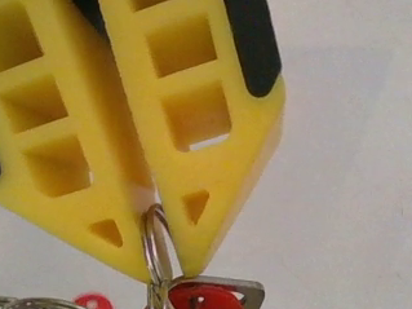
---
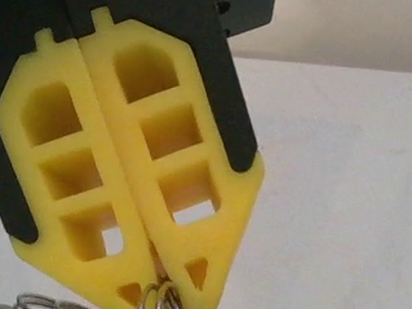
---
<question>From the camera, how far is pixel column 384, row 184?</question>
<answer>466 mm</answer>
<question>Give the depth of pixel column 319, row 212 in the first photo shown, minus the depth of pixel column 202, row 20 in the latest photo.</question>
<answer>216 mm</answer>
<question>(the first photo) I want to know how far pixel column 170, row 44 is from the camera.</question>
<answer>86 mm</answer>
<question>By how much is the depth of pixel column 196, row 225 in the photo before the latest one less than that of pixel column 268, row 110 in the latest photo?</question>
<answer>456 mm</answer>
